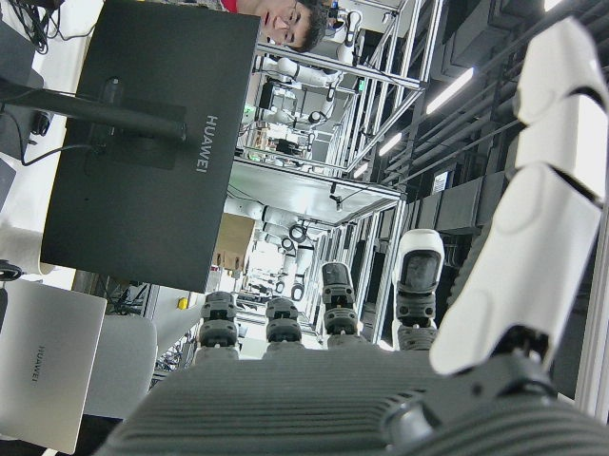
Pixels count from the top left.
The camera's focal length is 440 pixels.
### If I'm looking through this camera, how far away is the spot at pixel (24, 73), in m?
About 0.734 meters

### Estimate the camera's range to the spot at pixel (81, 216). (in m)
About 0.780 meters

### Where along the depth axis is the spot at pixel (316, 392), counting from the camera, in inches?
About 4.1 inches

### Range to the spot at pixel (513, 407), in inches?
About 3.3 inches

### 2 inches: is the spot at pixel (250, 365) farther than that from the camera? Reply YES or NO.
YES

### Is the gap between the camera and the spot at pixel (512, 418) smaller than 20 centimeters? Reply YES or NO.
YES

